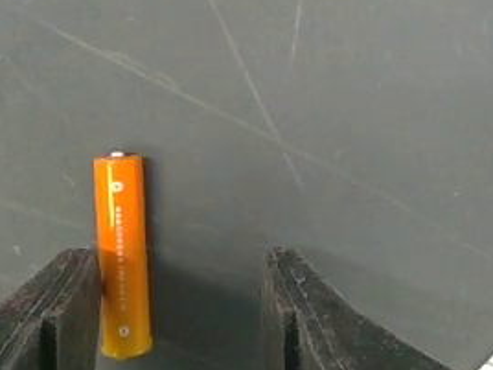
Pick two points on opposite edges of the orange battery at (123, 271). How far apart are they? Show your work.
Real size ≈ 4.6 cm
Opposite edges: (118, 151), (128, 359)
Size in the image = √((128 − 118)² + (359 − 151)²) = 208 px
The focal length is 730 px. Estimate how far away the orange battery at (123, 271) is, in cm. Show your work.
Distance = focal length × real size ÷ size in the image = 730 × 4.6 ÷ 208 = 16.1 cm
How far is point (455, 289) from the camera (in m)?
0.157
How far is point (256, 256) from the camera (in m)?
0.159
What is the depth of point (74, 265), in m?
0.127
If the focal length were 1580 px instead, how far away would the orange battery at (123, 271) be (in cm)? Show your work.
Distance = focal length × real size ÷ size in the image = 1580 × 4.6 ÷ 208 = 34.9 cm
